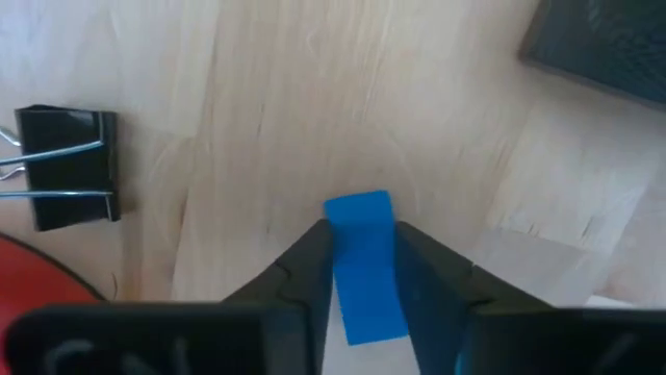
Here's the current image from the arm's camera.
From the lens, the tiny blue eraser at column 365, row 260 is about 0.10 meters away.
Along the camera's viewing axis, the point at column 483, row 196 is 0.10 meters out.
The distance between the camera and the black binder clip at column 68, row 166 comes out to 0.09 meters.
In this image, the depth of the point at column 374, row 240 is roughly 0.10 meters.
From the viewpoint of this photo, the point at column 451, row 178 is 0.10 meters away.
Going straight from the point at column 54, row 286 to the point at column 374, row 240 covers 0.10 meters.
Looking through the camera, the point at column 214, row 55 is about 0.09 meters away.
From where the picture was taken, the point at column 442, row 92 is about 0.09 meters away.
